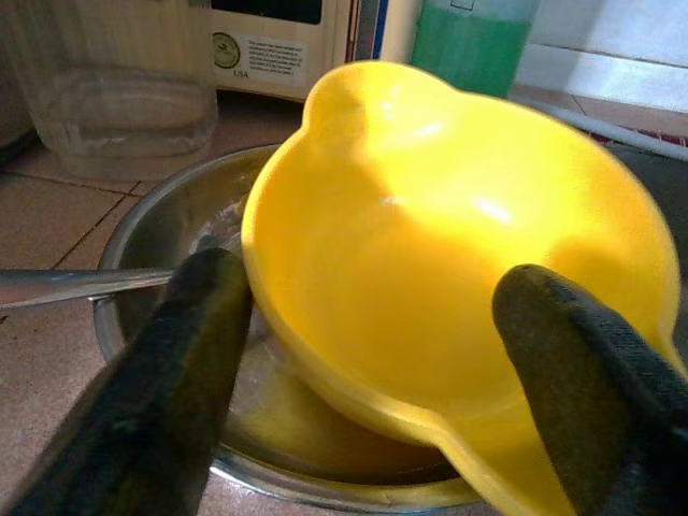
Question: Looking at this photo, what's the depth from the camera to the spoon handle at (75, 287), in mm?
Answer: 123 mm.

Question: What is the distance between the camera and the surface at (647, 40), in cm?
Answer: 37.2 cm.

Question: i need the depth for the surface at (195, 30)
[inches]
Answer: 8.7 in.

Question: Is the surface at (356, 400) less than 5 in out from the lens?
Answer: Yes.

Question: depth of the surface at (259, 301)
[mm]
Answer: 93 mm.

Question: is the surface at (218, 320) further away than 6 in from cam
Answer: No.

